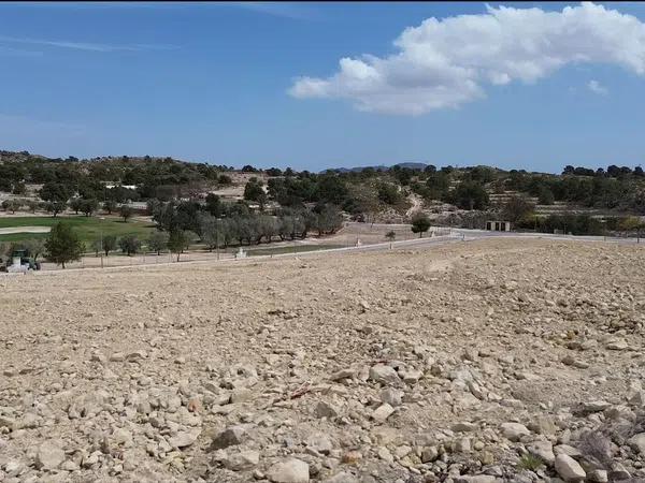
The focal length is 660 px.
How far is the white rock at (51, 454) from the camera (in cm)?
562.9
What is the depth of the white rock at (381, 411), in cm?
638.7
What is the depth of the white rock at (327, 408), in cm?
634.8
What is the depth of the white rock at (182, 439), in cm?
597.9
